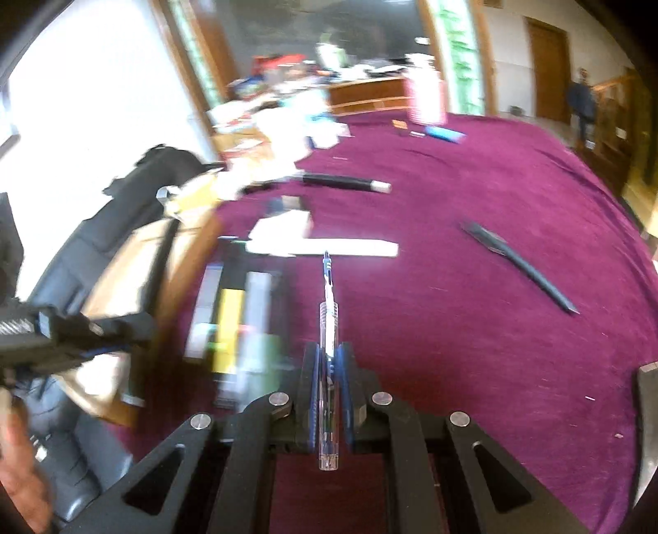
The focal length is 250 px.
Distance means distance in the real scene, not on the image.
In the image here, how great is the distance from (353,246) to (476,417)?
18.0cm

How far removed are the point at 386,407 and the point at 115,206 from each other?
1.43 metres

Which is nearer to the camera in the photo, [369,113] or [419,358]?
[419,358]

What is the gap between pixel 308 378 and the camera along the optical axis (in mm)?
88

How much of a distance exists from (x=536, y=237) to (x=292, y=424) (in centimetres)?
28.2

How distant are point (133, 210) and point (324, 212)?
1.23 m

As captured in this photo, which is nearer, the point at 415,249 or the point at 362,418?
the point at 362,418

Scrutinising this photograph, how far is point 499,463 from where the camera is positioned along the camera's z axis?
1.67 inches

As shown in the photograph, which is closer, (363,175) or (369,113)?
(363,175)

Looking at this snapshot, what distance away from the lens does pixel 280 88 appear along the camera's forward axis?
17.20 inches

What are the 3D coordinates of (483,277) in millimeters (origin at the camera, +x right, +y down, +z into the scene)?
(136, -4, 187)

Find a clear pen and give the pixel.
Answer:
(329, 316)

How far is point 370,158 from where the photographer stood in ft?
1.30

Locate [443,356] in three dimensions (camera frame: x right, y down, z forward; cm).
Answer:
(8.2, 5.1, 15.6)

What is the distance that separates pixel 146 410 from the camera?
17.2 cm

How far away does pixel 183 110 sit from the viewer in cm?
134.3

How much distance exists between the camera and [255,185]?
0.40 m

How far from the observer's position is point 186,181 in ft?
4.13
